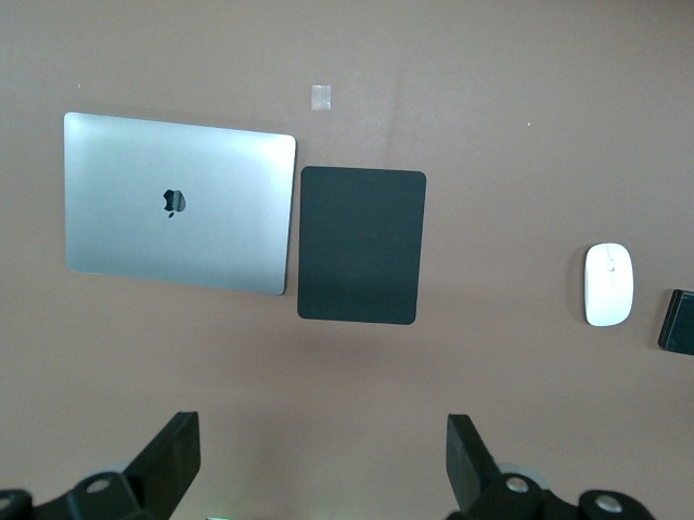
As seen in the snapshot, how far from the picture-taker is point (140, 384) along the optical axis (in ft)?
2.01

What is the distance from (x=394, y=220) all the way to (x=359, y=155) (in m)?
0.10

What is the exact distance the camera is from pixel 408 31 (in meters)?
0.51

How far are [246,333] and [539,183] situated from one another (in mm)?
442

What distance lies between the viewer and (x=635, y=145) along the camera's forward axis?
52.7cm

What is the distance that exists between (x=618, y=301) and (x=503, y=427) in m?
0.23

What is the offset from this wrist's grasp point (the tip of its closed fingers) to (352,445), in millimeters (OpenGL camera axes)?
(14, -205, -453)

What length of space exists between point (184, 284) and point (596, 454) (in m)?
0.64

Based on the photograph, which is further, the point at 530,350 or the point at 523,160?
the point at 530,350

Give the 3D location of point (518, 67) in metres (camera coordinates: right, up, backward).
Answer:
(0.208, 0.244, -0.516)

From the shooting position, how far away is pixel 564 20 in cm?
50.4

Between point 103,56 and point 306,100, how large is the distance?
0.27 m

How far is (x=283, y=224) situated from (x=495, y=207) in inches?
10.92

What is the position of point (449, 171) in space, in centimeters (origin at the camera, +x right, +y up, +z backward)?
(12.8, 12.0, -54.2)

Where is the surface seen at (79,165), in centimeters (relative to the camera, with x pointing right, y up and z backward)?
(-35.6, 13.1, -54.9)

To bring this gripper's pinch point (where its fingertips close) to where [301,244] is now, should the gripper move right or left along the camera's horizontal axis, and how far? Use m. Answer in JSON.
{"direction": "left", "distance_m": 0.054}

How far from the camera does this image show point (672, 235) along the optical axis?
54.6 centimetres

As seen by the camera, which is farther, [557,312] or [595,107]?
[557,312]

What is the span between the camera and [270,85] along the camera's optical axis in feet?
1.74

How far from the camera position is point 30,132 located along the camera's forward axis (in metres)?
0.55

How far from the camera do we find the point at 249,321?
1.928 ft

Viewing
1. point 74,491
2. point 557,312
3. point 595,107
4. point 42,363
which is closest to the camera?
point 74,491

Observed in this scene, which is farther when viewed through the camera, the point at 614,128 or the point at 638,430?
the point at 638,430

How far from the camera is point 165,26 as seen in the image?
52.2 centimetres

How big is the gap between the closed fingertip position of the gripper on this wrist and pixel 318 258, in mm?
410

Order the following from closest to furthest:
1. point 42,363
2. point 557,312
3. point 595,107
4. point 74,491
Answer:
1. point 74,491
2. point 595,107
3. point 557,312
4. point 42,363

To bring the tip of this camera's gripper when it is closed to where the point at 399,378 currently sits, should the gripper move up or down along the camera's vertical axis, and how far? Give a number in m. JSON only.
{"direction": "down", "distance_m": 0.099}
